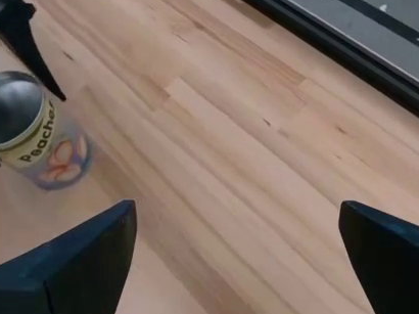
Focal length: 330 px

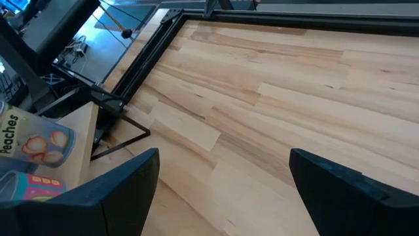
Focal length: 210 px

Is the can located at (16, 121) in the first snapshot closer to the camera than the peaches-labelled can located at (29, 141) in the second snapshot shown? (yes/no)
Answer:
yes
